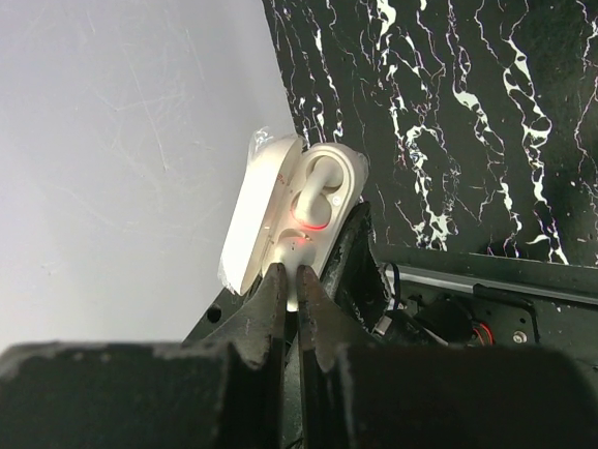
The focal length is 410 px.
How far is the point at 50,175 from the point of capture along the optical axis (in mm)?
533

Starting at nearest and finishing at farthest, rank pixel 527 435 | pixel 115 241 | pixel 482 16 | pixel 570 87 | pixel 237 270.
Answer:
pixel 527 435 < pixel 237 270 < pixel 570 87 < pixel 482 16 < pixel 115 241

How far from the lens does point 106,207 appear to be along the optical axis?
57.3 cm

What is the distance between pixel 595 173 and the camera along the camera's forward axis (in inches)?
13.54

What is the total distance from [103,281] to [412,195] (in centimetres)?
44.7

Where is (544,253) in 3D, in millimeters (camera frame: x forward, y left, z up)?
(405, -247, -30)

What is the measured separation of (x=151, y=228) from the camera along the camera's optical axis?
1.998 ft

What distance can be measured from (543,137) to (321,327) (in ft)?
1.208

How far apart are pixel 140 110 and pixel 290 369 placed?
521 millimetres

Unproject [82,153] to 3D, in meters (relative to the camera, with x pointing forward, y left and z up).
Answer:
(0.551, 0.298, 0.097)

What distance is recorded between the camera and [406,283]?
579 mm

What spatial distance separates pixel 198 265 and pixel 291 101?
305 millimetres

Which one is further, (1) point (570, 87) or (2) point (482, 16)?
(2) point (482, 16)

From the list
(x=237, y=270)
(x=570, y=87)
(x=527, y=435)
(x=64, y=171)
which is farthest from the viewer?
(x=64, y=171)

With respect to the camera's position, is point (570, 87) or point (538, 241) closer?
point (570, 87)

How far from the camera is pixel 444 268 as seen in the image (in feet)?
1.729

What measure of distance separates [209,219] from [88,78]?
26.4 centimetres

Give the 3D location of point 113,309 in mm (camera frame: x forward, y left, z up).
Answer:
(590, 272, -125)

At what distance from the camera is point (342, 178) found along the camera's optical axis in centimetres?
14.8

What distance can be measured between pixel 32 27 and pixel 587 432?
658 mm

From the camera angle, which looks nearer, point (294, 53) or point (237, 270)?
point (237, 270)

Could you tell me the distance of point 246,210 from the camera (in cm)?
14.4

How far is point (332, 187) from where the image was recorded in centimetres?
15.0
